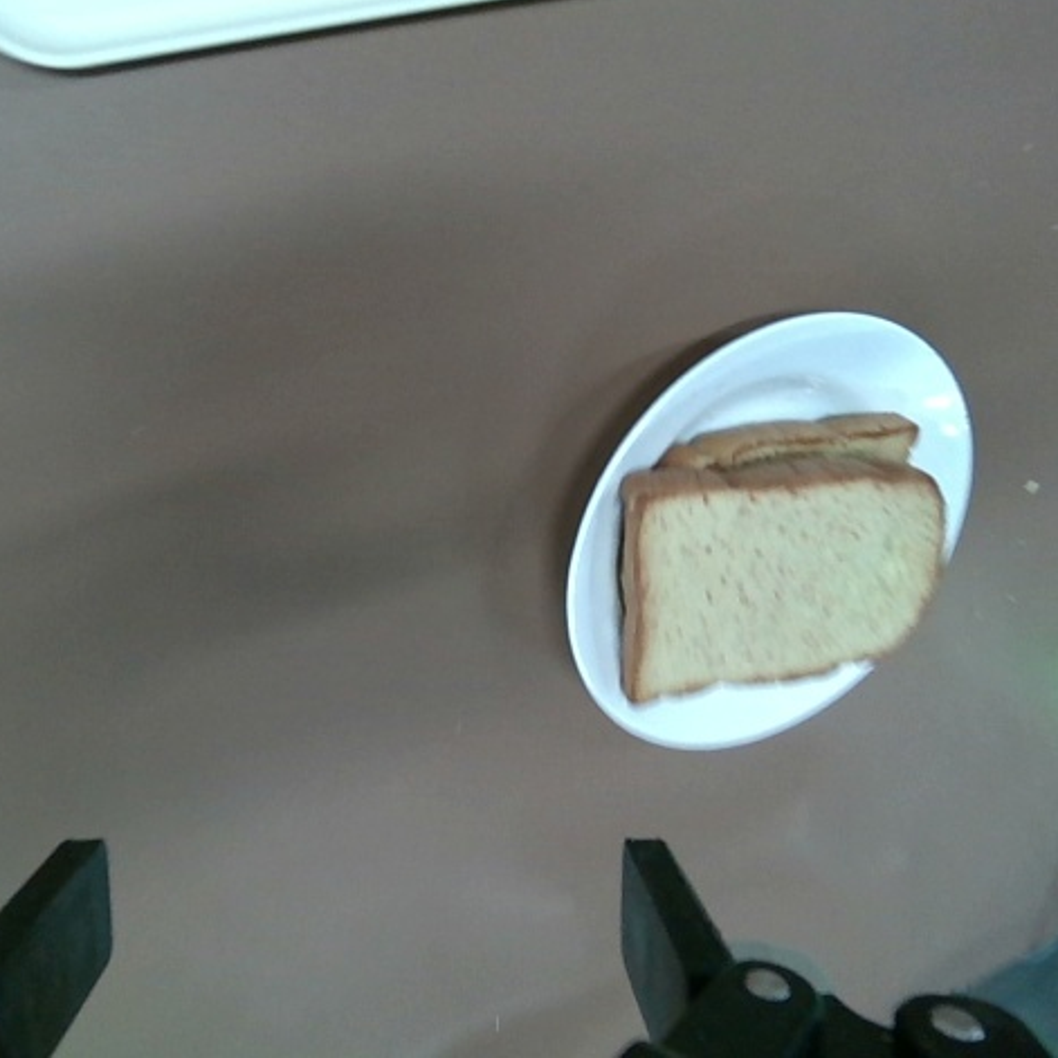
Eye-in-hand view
- Looking through the camera, how would the plate @ column 816, row 362 have to move, left/right, up/down and forward/back, to end up at the bread slice @ column 782, row 569? Use cm.
- 2.1 centimeters left, 9.1 centimeters down, 1.3 centimeters back
- Quick check: is the bread slice less than 30 centimeters wide? (Y/N)
- Y
